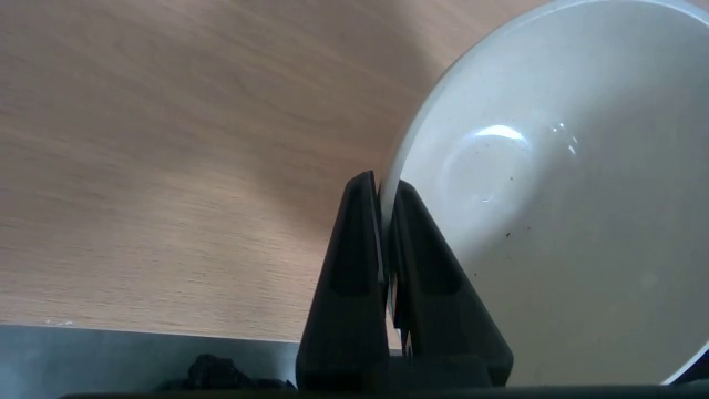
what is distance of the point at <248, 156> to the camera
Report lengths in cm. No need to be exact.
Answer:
The point at <248, 156> sits about 15 centimeters away.
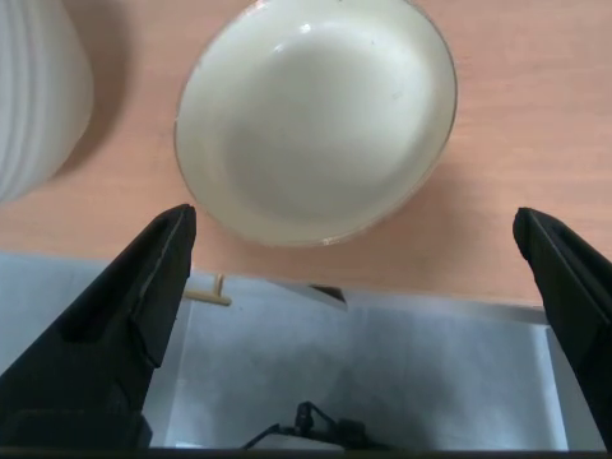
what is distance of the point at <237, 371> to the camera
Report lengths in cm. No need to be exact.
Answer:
The point at <237, 371> sits about 101 centimeters away.
